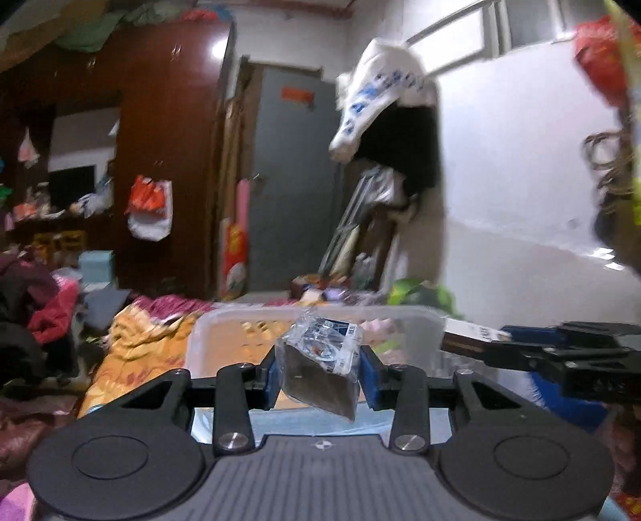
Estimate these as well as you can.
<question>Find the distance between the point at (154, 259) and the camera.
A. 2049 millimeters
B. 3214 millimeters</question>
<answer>A</answer>
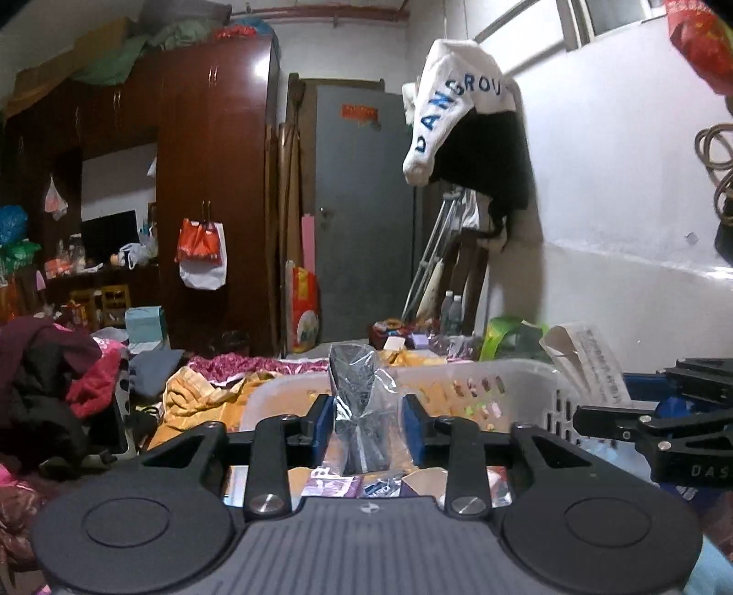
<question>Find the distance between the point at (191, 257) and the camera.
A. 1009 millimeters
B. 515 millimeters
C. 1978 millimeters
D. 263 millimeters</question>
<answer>C</answer>
